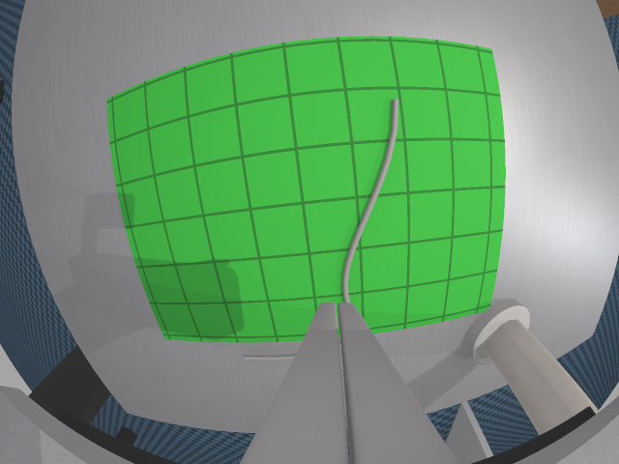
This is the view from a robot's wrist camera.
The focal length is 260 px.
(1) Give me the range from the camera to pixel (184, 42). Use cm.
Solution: roughly 17.3 centimeters
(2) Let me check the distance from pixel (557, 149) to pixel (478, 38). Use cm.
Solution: roughly 15.1 centimeters
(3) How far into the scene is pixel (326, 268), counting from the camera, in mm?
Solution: roughly 231 millimeters
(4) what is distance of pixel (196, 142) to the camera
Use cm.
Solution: roughly 20.1 centimeters
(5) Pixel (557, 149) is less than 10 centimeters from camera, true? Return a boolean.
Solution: false
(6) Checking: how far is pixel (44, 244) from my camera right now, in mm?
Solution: roughly 238 millimeters
